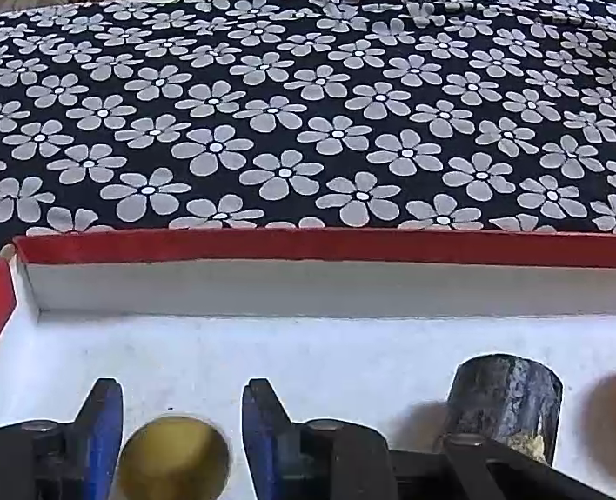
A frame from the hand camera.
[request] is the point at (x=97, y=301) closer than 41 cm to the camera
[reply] Yes.
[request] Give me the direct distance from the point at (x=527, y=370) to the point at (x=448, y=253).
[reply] approx 5.6 cm
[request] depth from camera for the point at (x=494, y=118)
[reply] Its depth is about 35.2 cm.
